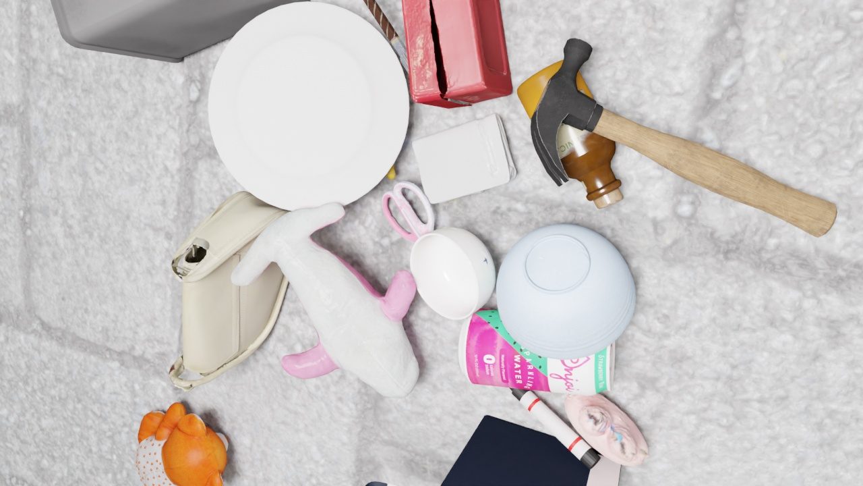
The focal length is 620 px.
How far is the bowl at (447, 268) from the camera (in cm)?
70.9
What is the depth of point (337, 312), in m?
0.70
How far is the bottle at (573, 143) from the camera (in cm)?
65.6
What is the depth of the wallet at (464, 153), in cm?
72.3
